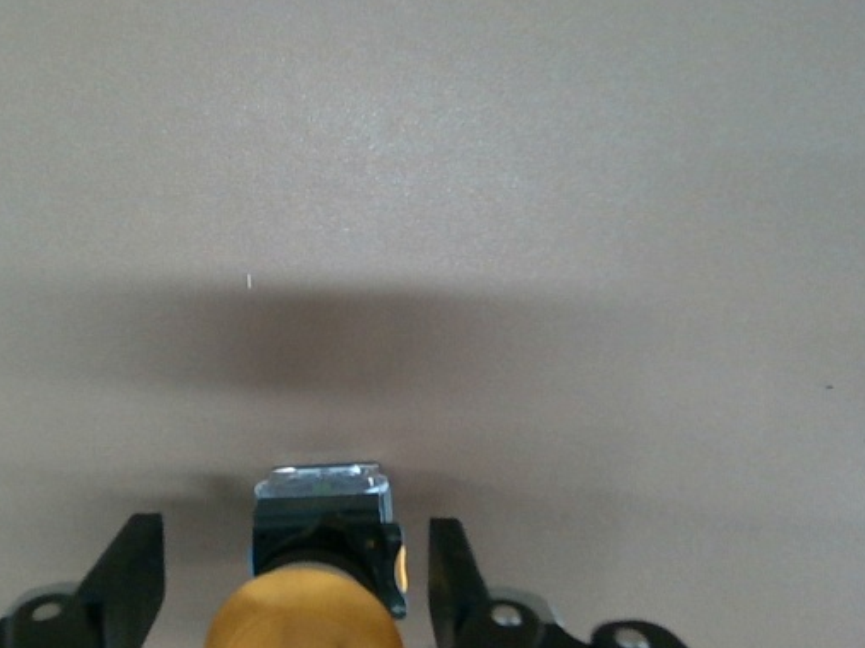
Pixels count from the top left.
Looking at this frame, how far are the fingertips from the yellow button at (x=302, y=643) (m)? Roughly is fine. 0.05 m.
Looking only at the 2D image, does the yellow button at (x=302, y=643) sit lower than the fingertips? Yes.
